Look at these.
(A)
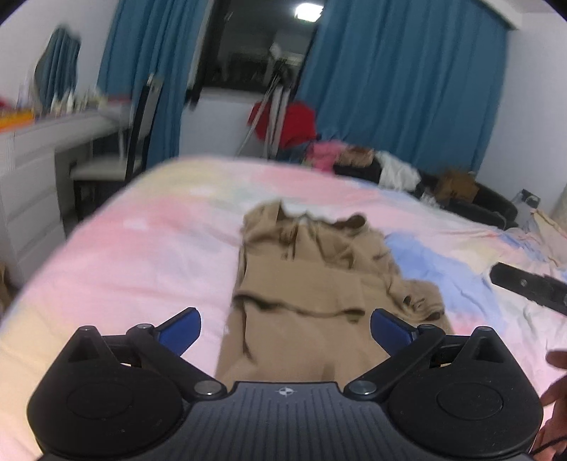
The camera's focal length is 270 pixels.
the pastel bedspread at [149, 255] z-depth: 34 centimetres.
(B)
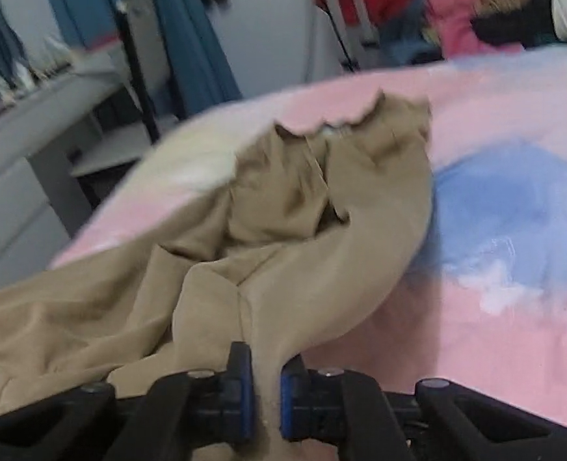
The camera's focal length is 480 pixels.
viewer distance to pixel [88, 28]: 205 centimetres.
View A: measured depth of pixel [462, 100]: 154 centimetres.
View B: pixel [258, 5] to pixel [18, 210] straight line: 129 centimetres.
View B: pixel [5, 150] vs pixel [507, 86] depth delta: 65 centimetres.
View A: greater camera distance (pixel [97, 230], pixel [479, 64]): Pixel [479, 64].
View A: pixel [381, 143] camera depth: 179 centimetres.
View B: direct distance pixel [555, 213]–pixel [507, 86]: 30 centimetres.
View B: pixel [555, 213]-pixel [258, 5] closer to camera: Pixel [555, 213].
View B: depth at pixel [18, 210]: 136 centimetres.
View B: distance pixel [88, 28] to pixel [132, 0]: 71 centimetres.
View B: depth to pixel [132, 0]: 149 centimetres.
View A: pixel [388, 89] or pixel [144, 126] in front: Pixel [144, 126].
